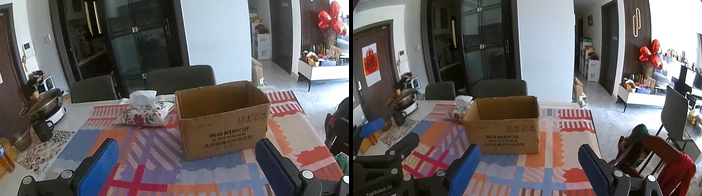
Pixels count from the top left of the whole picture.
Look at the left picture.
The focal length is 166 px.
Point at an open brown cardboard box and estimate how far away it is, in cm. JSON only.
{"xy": [224, 122], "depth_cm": 37.8}
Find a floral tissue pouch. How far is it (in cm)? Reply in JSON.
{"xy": [146, 114], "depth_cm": 59.4}
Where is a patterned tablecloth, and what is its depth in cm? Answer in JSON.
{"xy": [162, 181], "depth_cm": 38.1}
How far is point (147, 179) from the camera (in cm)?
39.0
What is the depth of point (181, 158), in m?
0.449
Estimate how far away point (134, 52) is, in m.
1.647
